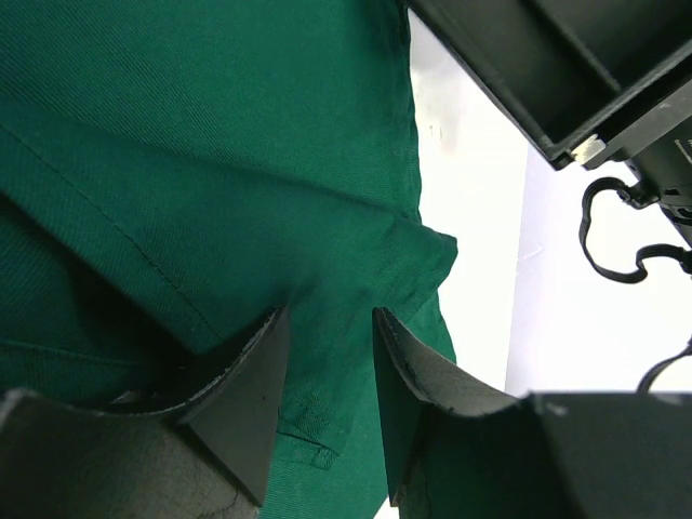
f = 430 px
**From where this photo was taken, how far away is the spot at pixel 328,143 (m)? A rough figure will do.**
About 0.16 m

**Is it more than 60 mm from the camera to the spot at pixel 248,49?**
Yes

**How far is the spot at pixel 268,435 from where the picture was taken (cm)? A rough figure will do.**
About 12 cm

